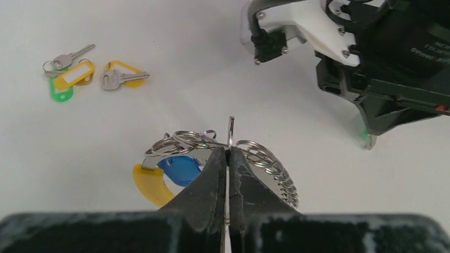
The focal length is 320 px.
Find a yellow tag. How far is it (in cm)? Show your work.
Location: (84, 69)
Endpoints: (55, 86), (93, 64)
Size in the image = √((93 - 55)² + (86 - 64)²) = 44 px
Actual size ≈ 4.6 cm
Depth = focal length · actual size / size in the image = 320 · 4.6 / 44 = 33.5 cm
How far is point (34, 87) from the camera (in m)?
0.357
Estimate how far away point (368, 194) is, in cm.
30.4
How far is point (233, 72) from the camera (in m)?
0.372
